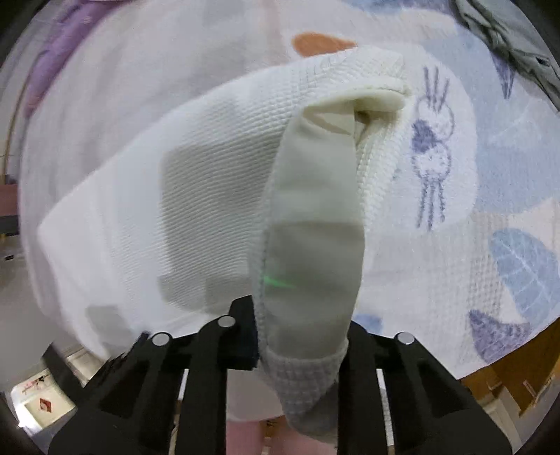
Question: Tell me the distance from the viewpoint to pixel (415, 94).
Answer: 142 millimetres.

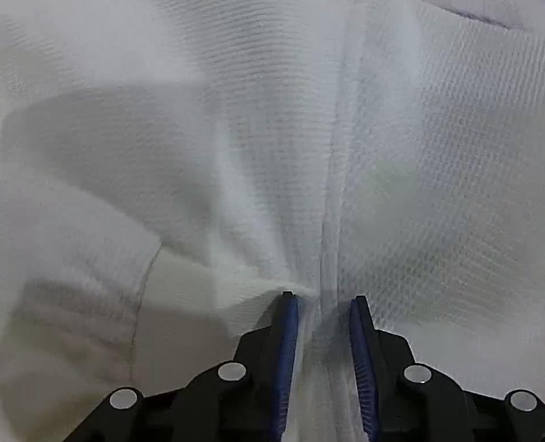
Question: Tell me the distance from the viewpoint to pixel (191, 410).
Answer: 66 millimetres.

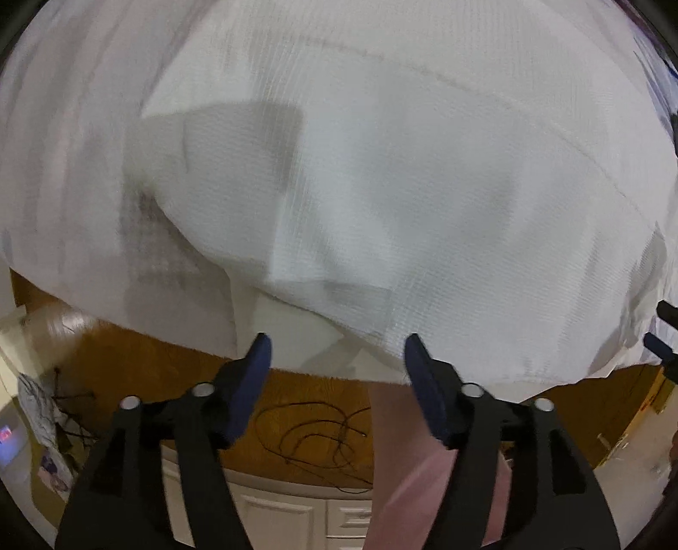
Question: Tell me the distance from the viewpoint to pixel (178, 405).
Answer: 68 millimetres.

